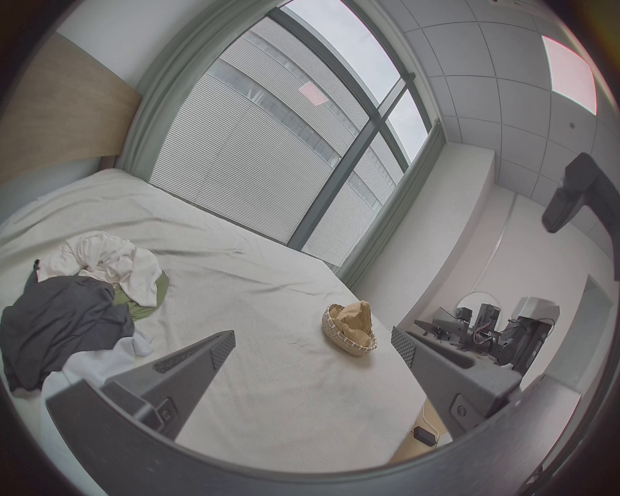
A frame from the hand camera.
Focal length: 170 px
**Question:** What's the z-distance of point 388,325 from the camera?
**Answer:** 1.81 meters

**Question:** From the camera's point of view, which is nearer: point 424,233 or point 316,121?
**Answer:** Point 316,121

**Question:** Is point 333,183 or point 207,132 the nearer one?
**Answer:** Point 207,132

